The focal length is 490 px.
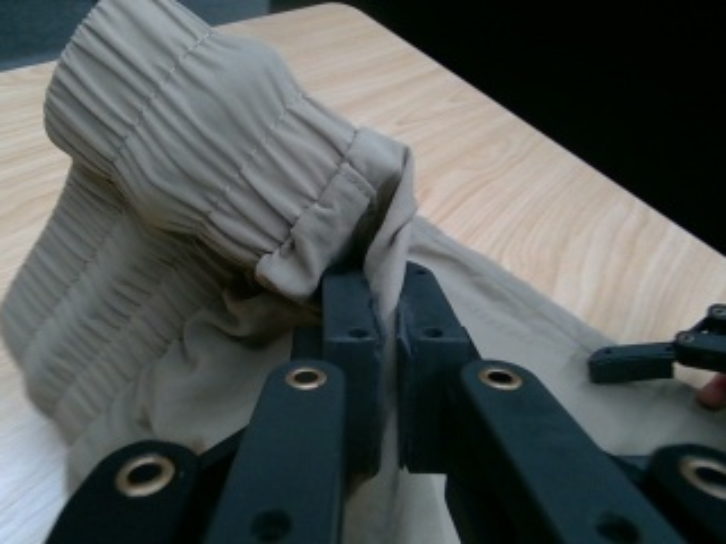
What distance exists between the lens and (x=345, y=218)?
4.12 inches

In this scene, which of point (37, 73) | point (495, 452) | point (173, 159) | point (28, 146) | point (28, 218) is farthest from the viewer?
point (37, 73)

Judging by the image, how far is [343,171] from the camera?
0.101 meters

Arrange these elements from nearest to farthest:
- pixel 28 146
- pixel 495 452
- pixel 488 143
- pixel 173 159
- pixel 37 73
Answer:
pixel 495 452, pixel 173 159, pixel 28 146, pixel 37 73, pixel 488 143

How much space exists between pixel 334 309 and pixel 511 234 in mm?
285

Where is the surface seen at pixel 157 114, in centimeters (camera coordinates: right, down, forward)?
(-4.0, -3.1, 9.2)

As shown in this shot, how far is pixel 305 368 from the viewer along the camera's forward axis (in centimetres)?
7.3

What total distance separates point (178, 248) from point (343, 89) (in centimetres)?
31.5

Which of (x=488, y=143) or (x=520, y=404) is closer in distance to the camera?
(x=520, y=404)

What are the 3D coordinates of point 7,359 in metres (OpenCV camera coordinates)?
(-0.152, 0.037, 0.198)

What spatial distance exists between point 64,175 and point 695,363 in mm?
350

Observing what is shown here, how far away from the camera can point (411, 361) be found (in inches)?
3.21

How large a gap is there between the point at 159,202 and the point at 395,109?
1.119 ft

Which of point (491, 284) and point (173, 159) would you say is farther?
point (491, 284)

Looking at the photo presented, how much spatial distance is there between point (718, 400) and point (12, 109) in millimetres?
443

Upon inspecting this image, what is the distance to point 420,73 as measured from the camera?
45.8 centimetres

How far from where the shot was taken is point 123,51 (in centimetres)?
9.1

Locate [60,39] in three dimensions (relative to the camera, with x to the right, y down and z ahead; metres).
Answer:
(-0.886, -0.681, 1.367)

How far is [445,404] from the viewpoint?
0.080 metres

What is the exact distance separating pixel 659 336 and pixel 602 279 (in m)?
0.048

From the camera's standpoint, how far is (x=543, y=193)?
1.284ft

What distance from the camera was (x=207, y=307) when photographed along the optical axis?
0.448ft
